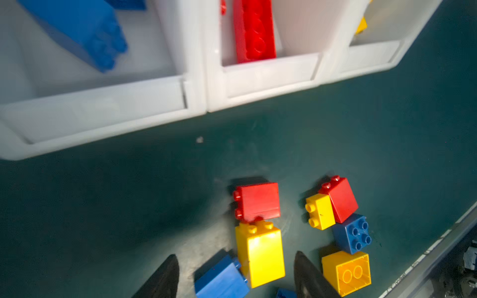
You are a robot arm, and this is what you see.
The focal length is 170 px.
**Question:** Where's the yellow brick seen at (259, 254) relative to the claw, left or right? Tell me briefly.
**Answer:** The yellow brick seen at (259, 254)? right.

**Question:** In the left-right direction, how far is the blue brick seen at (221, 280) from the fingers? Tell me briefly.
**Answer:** 0.011 meters left, roughly.

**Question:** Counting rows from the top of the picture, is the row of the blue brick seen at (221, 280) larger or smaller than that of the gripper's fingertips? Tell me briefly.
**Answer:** The row number is larger for the blue brick seen at (221, 280).

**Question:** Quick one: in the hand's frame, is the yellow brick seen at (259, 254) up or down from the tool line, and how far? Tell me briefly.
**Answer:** The yellow brick seen at (259, 254) is 0.042 meters down.

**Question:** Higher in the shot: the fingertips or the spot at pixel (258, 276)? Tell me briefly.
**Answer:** In the shot, the fingertips appear higher than the spot at pixel (258, 276).

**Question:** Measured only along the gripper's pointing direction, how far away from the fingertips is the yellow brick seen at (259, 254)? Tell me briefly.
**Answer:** Around 0.029 meters forward.

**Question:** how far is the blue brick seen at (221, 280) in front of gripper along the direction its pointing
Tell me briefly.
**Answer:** Around 0.023 meters forward.

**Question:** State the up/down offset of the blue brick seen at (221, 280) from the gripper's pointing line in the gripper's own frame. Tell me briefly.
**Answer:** Approximately 0.064 meters down.

